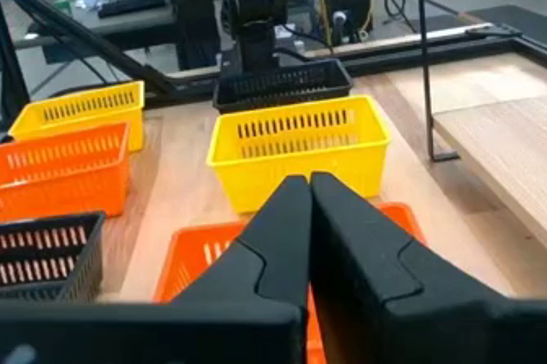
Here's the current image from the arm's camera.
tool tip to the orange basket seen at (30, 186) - 42.3 centimetres.
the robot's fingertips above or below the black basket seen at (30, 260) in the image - Above.
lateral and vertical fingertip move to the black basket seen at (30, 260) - Left by 18.7 centimetres, down by 19.8 centimetres.
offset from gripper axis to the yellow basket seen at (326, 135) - Right by 6.0 centimetres, down by 16.1 centimetres.
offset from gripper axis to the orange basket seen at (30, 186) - Left by 21.5 centimetres, down by 17.5 centimetres.
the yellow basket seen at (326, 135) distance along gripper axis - 40.1 centimetres.
